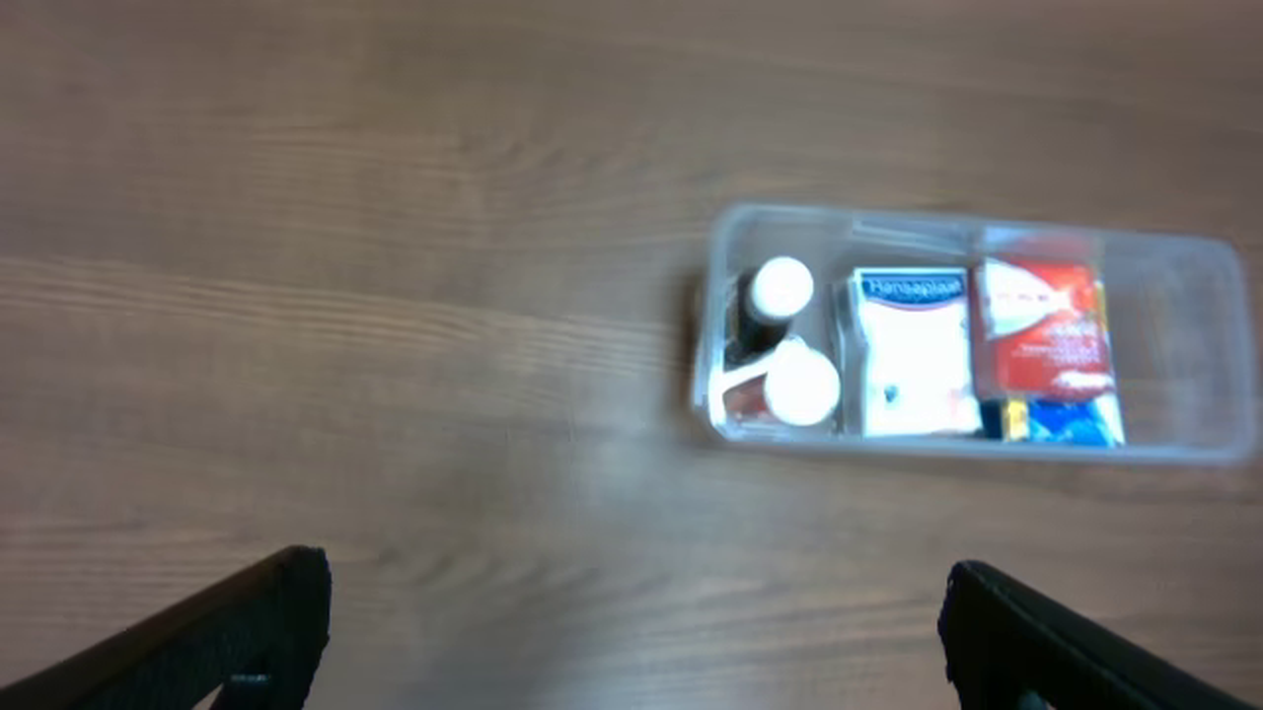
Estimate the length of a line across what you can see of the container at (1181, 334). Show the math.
Real span ≈ 14.2 cm
Opposite edges: (971, 455), (985, 217)
Span in pixels = sqrt((985 - 971)^2 + (455 - 217)^2) = 238 px
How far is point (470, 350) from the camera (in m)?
0.43
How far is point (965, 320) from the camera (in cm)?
41.7
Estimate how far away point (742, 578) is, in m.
0.42
